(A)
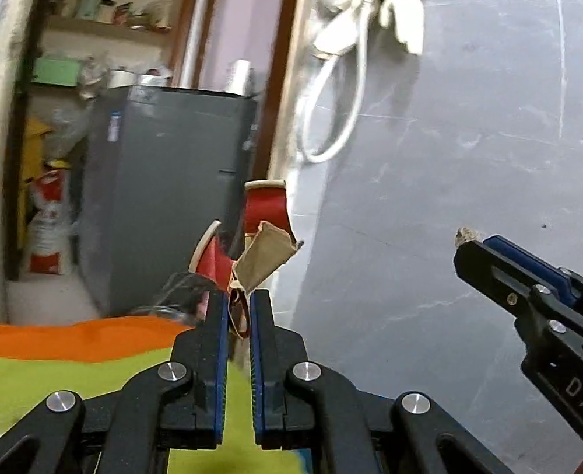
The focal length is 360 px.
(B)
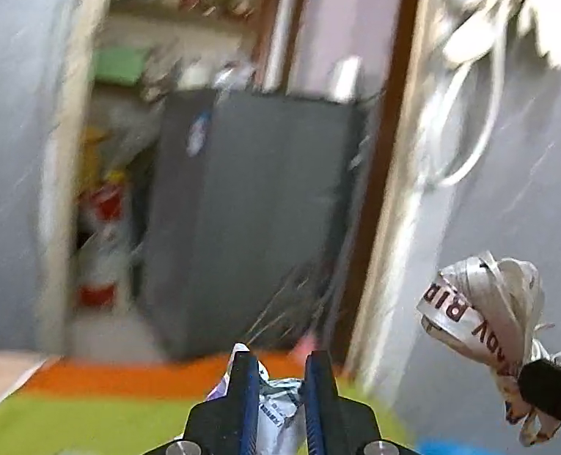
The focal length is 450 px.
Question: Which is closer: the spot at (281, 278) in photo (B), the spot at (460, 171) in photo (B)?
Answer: The spot at (460, 171) in photo (B).

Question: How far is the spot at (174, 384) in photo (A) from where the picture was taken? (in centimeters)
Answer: 7.3 cm.

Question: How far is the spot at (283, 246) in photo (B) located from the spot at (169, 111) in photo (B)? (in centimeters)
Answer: 59.5 cm.

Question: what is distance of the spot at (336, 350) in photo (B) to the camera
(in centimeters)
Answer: 112.9 cm.

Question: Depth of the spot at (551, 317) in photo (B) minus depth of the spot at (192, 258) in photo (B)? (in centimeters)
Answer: -45.4 cm.

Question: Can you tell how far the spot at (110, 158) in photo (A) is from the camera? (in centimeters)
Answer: 103.1 cm.

